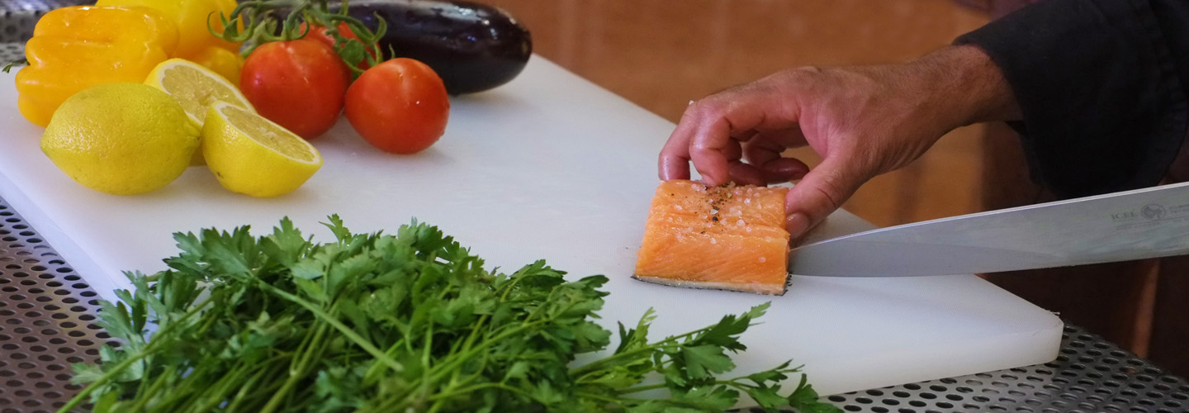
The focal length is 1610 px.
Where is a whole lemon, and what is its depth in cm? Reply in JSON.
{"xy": [120, 138], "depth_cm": 81.7}
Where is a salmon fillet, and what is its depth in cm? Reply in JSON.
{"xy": [716, 238], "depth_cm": 81.0}
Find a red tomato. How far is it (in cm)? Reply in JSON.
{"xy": [296, 85], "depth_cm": 94.1}
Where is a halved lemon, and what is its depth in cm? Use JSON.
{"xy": [254, 153], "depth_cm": 84.3}
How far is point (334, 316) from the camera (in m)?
0.629
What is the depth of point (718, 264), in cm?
80.7
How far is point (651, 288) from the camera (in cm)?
80.6
